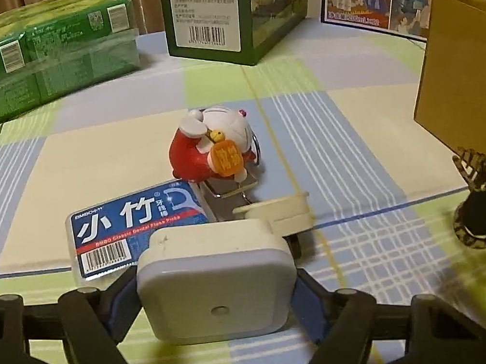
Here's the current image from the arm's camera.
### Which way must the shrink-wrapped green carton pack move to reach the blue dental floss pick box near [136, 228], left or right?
Right

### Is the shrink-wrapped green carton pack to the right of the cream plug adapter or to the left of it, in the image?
Left

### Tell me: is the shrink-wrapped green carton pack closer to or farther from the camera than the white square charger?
Farther

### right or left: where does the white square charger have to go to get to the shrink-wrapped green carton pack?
Left

